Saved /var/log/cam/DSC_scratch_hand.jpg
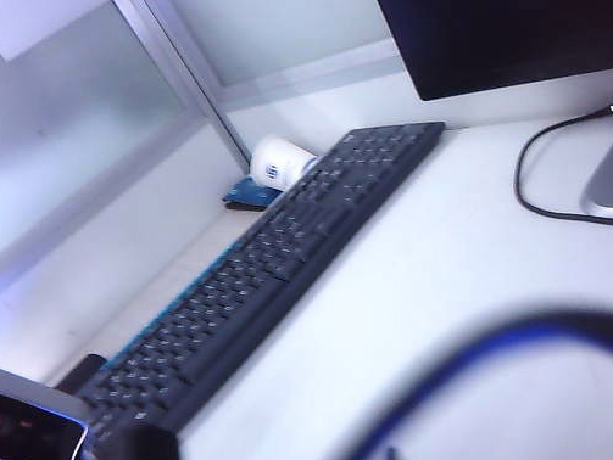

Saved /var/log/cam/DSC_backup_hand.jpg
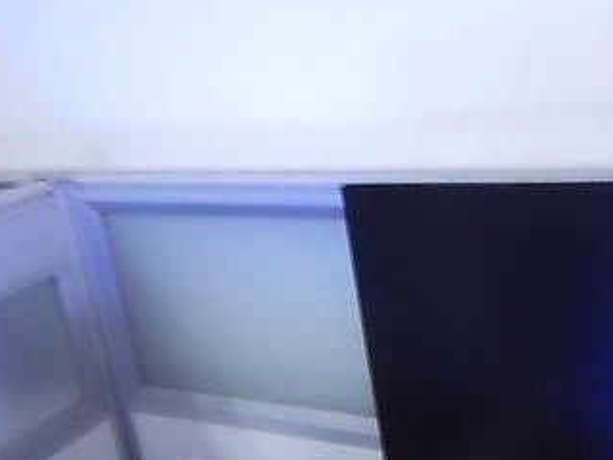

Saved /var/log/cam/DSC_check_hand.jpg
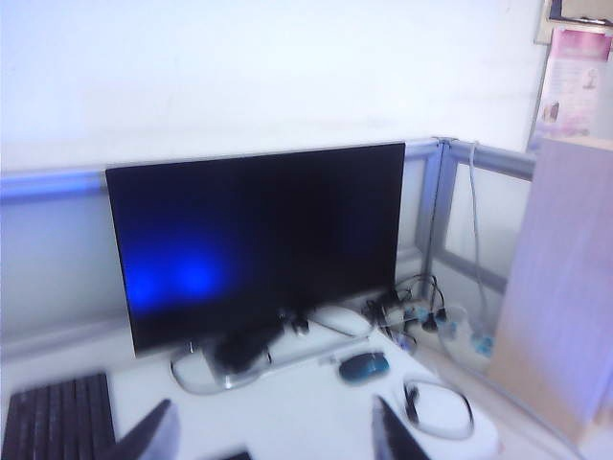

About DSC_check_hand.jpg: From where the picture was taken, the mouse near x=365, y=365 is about 80.2 cm away.
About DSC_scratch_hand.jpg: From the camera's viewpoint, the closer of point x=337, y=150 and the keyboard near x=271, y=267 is the keyboard near x=271, y=267.
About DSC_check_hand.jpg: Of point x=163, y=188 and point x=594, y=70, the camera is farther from point x=594, y=70.
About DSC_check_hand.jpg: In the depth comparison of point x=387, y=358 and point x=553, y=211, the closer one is point x=553, y=211.
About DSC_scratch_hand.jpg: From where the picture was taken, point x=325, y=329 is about 44.0 cm away.
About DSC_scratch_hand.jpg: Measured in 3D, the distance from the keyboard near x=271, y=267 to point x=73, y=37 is 44.6 cm.
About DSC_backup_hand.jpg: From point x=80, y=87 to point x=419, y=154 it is 44.0 cm.
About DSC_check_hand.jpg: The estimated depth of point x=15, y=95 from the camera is 63.8 cm.
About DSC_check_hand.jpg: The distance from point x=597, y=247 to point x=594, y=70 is 91.1 cm.
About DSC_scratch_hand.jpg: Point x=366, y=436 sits 33.8 cm from the camera.
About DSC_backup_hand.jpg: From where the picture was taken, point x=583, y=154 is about 75.7 cm away.
